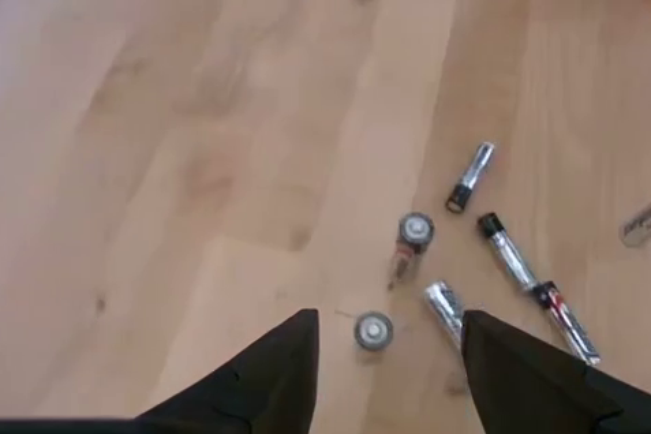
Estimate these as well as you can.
As seen in the photo, from the silvery battery at column 442, row 300 the gripper is off to the left.
The sideways direction that takes the gripper away from the small dark battery at column 460, row 193 is left.
The way the silvery battery at column 442, row 300 must go, vertically in the frame, to land at the small dark battery at column 460, row 193 is up.
